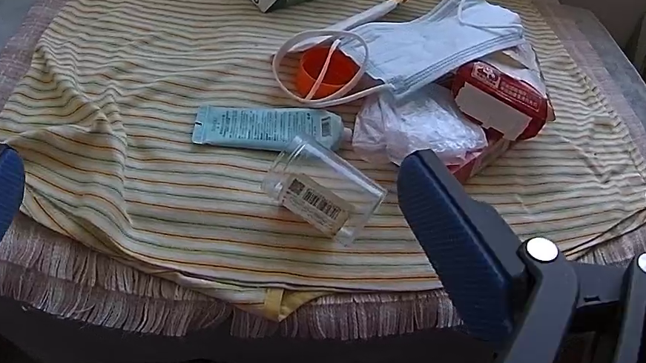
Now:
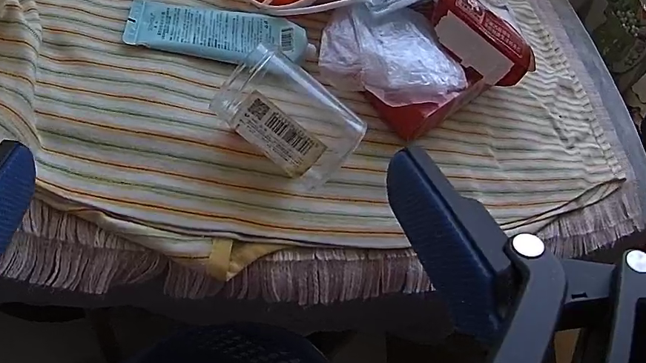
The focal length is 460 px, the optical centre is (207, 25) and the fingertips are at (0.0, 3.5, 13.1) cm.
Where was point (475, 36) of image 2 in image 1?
[492, 100]
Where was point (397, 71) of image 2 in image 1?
[417, 143]
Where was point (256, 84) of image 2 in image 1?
[296, 166]
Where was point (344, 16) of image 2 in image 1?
[374, 101]
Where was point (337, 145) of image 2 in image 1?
[364, 209]
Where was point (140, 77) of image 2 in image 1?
[207, 168]
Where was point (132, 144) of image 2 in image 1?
[202, 220]
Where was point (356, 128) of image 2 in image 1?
[376, 194]
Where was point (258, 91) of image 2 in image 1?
[297, 172]
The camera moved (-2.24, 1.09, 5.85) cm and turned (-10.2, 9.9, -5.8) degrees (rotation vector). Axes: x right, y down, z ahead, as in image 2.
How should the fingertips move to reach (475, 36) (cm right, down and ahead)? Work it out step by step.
Match in image 1: (492, 100)
Lens distortion: too large to triangulate
Estimated depth ≈ 24.6 cm
Right of the camera ≈ 16.4 cm
Down from the camera ≈ 0.7 cm
Offset = (right, down, depth) - fingertips = (16.4, 0.7, 24.6) - (0.0, 3.5, 13.1) = (16.4, -2.8, 11.5) cm
Between the fingers? no
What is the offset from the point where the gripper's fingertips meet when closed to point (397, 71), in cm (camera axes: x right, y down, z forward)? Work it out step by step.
Match in image 1: (417, 143)
Lens distortion: too large to triangulate
Estimated depth ≈ 22.1 cm
Right of the camera ≈ 9.8 cm
Down from the camera ≈ 2.4 cm
Offset = (right, down, depth) - fingertips = (9.8, 2.4, 22.1) - (0.0, 3.5, 13.1) = (9.8, -1.1, 9.0) cm
Between the fingers? no
